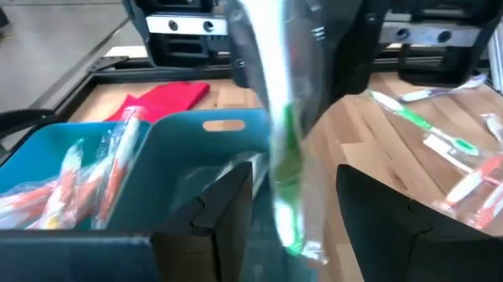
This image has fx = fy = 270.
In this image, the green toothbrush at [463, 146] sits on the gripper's right.
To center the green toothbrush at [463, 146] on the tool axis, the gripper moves 242mm to the right and 83mm down.
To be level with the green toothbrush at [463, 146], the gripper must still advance 233mm.
